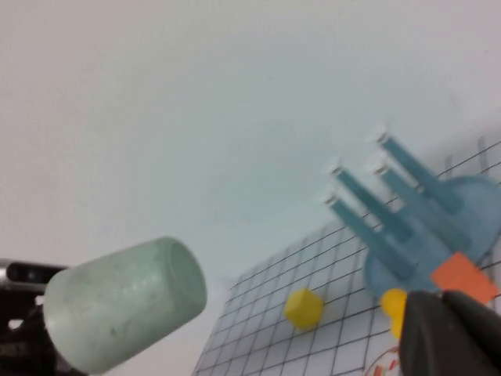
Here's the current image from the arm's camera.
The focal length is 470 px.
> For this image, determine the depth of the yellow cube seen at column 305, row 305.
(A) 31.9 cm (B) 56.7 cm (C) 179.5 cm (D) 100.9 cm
B
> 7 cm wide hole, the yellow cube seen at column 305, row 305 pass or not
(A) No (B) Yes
B
